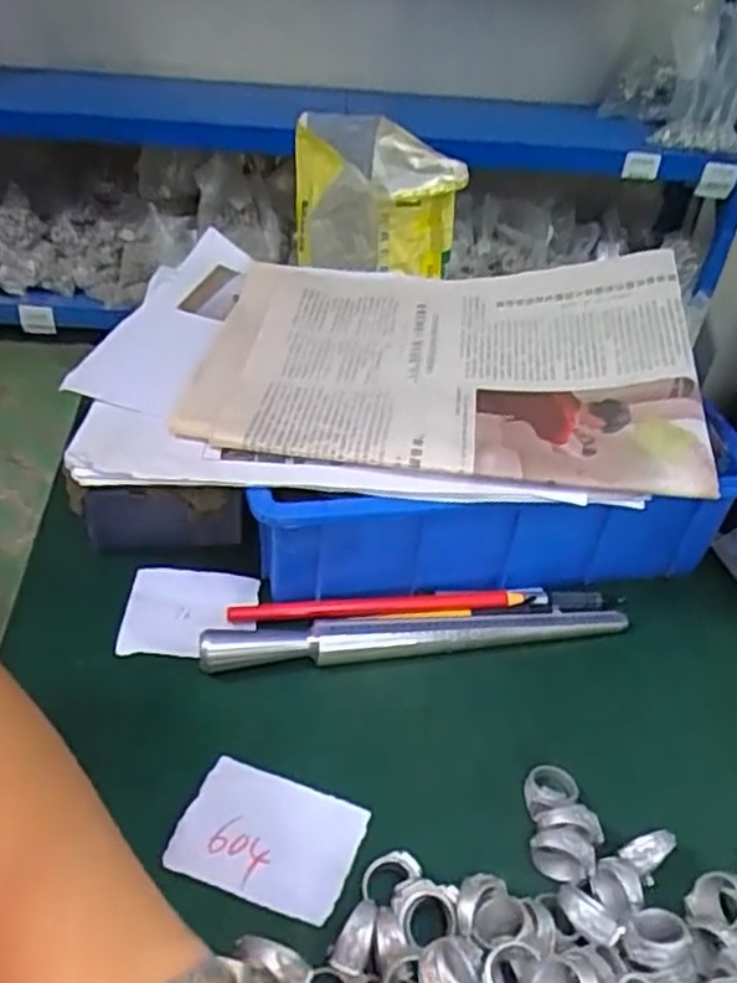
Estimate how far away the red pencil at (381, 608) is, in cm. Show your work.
Opposite edges: (227, 616), (531, 598)
True size across the line of sight ≈ 17.3 cm
Size in pixels = √((531 − 227)² + (616 − 598)²) = 305 px
Focal length ≈ 790 px
Distance from the camera = focal length × true size / size in pixels = 790 × 17.3 / 305 = 44.8 cm
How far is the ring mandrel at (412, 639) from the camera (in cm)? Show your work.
Opposite edges: (198, 650), (628, 628)
True size across the line of sight ≈ 24.0 cm
Size in pixels = √((628 − 198)² + (650 − 628)²) = 431 px
Distance from the camera = focal length × true size / size in pixels = 790 × 24.0 / 431 = 44.0 cm
